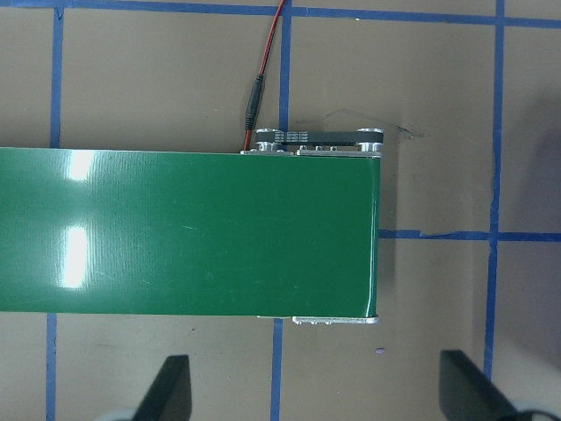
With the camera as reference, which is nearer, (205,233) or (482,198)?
(205,233)

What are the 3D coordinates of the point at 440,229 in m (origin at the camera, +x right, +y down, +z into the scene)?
(0.177, 0.021, 0.450)

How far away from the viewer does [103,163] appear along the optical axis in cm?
37.2

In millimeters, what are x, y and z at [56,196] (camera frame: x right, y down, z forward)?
(-203, -13, 372)

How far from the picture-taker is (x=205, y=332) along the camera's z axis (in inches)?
17.58

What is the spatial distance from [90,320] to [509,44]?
0.546 metres

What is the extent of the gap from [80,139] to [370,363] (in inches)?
15.59

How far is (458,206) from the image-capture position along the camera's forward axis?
0.450 meters

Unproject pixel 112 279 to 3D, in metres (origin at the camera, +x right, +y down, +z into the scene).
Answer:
(-0.153, 0.063, 0.375)

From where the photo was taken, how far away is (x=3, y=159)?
36.9cm

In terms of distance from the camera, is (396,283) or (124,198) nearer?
(124,198)

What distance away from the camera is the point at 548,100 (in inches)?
17.65

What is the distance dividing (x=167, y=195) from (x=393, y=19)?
304 mm

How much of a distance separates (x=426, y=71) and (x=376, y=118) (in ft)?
0.248

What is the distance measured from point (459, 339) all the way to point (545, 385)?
115mm

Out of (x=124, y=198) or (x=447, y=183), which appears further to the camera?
(x=447, y=183)

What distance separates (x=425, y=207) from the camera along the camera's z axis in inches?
17.67

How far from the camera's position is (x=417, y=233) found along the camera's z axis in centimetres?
45.0

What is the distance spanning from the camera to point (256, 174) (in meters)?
0.375

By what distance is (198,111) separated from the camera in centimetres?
43.7

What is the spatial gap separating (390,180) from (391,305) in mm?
138
